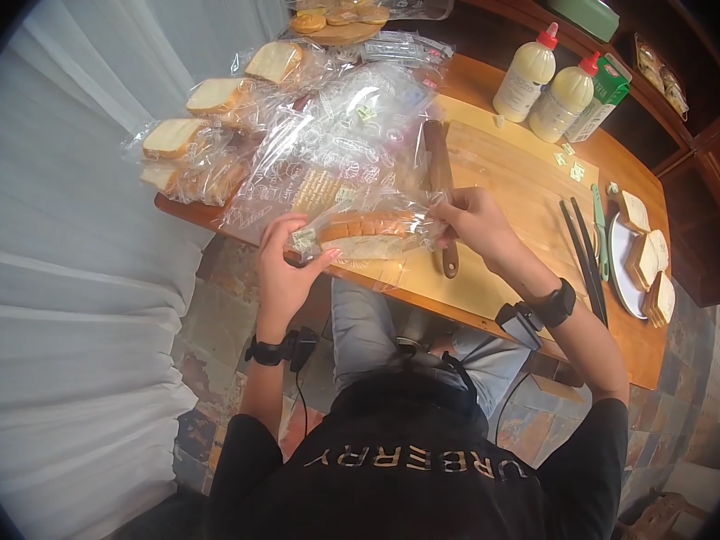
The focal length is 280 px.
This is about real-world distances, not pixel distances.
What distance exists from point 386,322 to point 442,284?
0.907 ft

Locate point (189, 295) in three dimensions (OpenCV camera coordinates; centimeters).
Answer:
(-82.0, 11.6, 114.2)

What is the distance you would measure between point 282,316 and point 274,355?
0.065 m

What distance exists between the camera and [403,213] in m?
0.315

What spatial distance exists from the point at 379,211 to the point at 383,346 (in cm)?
35.0

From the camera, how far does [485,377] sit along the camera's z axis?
1.796 ft

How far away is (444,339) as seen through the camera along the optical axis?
0.974 m

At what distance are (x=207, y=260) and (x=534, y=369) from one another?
1.469 m

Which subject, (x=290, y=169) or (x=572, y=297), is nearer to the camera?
(x=572, y=297)

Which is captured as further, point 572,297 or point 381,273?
point 381,273

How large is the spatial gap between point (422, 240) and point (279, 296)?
7.36 inches

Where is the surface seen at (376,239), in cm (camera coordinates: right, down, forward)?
(2.0, -3.6, 32.7)

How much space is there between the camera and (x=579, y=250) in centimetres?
34.8

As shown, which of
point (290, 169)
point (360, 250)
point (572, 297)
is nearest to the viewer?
point (572, 297)

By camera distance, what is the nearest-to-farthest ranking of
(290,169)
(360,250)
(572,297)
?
(572,297) < (360,250) < (290,169)

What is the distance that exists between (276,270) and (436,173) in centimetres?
26.4

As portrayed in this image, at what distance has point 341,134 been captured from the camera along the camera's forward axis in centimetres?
42.3

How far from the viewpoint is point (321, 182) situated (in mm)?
413

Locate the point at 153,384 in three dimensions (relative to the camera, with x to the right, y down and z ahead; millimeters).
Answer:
(-1007, 545, 979)

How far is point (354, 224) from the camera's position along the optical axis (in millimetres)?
318

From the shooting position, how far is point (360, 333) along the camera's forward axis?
566 mm

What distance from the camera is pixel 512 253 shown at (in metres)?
0.251
